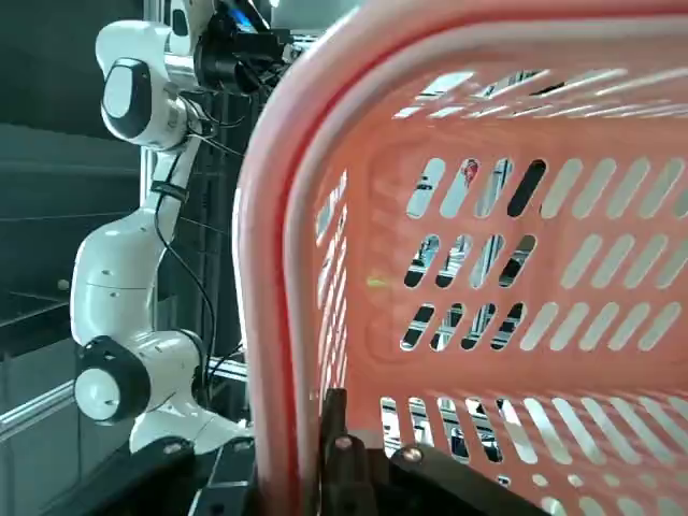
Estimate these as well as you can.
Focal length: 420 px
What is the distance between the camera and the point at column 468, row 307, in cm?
24.4 cm
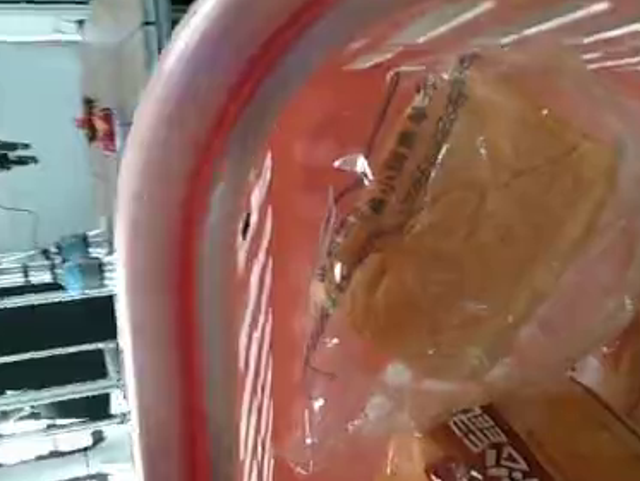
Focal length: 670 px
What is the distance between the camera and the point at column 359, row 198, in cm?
22.5 cm
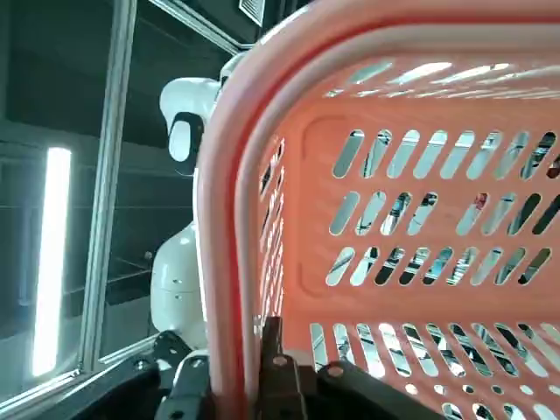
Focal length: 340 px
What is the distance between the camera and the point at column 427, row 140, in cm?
22.1 cm
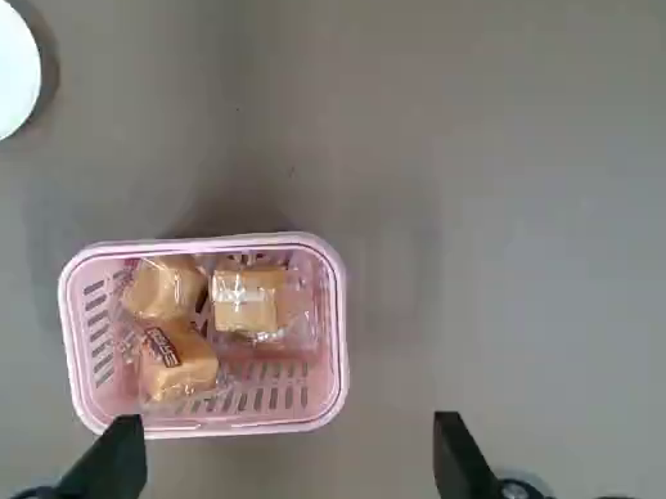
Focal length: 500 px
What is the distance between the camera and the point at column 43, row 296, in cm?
62.1 cm
